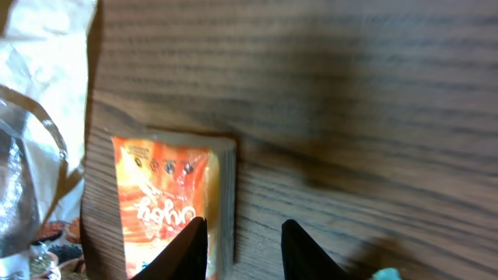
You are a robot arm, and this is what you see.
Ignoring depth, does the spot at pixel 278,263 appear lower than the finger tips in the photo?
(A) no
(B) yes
B

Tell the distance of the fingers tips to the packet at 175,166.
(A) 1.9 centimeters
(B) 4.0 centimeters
B

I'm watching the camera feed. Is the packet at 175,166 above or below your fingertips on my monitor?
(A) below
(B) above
B

